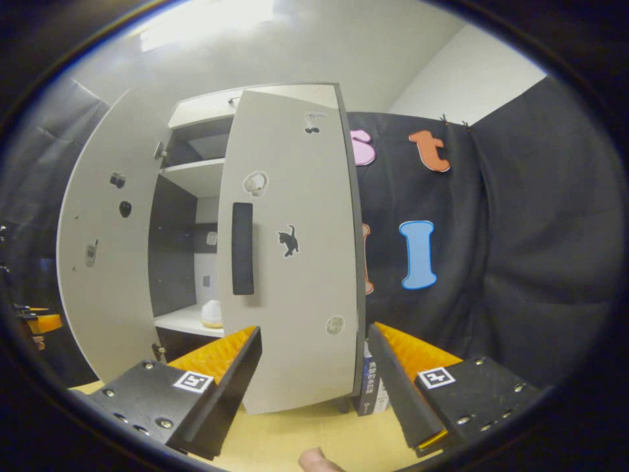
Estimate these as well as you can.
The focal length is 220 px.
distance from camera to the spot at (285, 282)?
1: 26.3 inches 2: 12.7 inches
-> 2
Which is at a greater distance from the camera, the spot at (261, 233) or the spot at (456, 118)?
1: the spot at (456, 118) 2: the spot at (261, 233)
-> 1
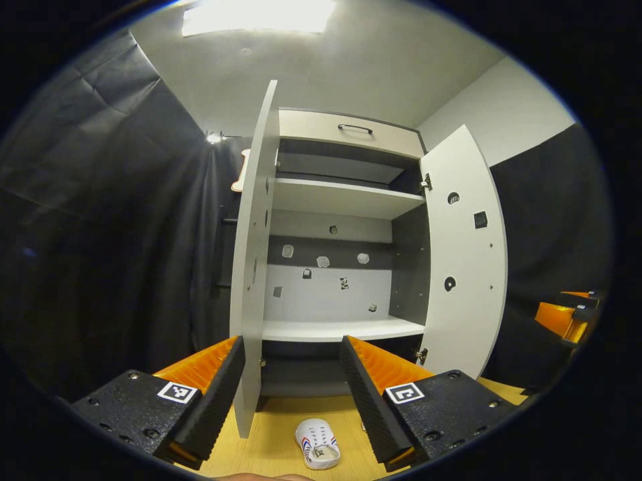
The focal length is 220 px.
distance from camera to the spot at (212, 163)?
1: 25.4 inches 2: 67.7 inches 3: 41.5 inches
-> 3
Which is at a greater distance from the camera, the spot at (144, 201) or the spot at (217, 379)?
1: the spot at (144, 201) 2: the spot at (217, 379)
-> 1
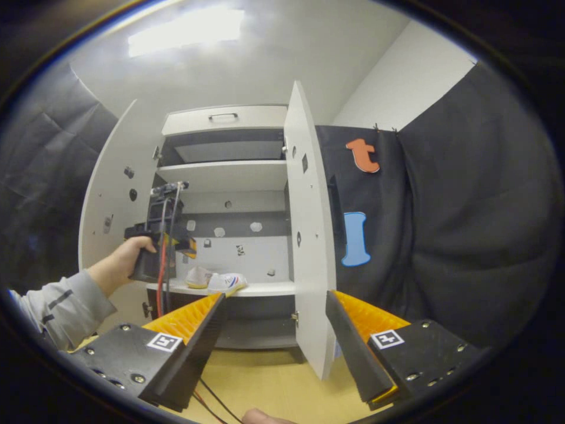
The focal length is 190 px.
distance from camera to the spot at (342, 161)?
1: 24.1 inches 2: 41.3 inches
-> 2
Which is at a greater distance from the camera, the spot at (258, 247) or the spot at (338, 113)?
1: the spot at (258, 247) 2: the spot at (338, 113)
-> 2
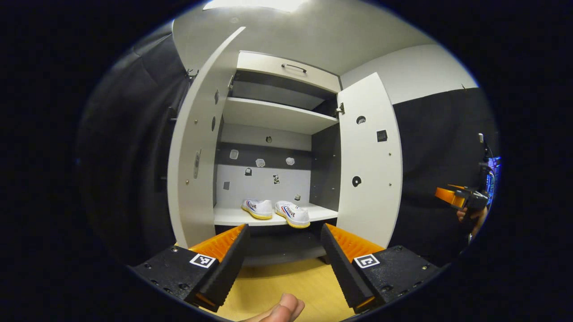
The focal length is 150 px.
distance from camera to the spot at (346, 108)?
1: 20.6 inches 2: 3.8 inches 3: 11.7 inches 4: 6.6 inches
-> 1
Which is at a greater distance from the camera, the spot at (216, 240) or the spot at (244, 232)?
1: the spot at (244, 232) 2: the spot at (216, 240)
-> 1
